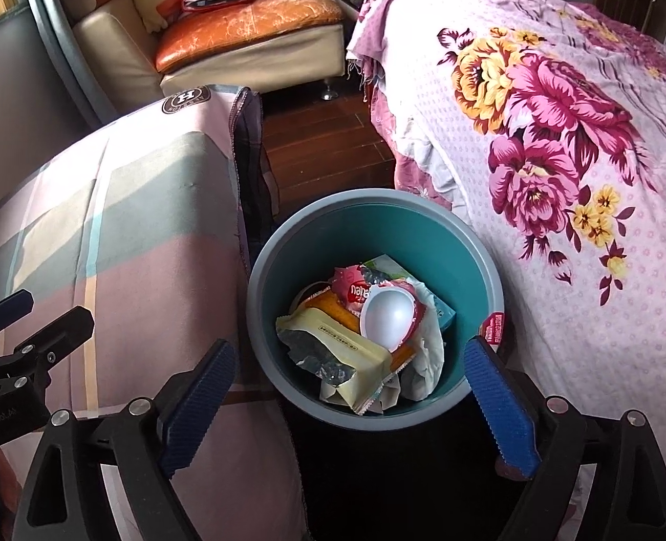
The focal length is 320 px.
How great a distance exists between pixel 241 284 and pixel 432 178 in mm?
380

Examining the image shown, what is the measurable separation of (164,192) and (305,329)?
0.664 ft

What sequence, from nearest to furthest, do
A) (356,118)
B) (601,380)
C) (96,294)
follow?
(601,380) → (96,294) → (356,118)

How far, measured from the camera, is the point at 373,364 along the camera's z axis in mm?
266

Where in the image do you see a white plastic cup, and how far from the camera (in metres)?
[388, 319], 0.311 metres

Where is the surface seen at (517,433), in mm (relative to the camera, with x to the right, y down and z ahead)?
(47, 43, 63)

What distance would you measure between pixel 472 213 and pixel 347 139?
0.74 meters

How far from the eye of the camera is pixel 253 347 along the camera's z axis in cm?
25.9

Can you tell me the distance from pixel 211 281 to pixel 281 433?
5.84 inches

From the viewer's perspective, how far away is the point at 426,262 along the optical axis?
0.37 metres

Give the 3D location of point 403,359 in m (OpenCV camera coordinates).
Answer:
(0.070, 0.089, 0.302)

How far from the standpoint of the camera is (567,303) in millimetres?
239

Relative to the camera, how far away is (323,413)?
0.23 m

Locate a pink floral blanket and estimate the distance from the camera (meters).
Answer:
(585, 132), 0.194 meters

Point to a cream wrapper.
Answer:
(340, 345)

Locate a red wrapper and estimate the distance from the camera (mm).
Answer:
[355,288], 365 mm

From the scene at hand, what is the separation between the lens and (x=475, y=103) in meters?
0.30

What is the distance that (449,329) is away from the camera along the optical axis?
1.202 feet

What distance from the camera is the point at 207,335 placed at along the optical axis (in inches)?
8.75

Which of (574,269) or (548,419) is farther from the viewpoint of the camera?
(574,269)

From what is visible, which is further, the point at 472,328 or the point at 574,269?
the point at 472,328

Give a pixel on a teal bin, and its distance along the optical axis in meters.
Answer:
[381, 230], 0.367 meters
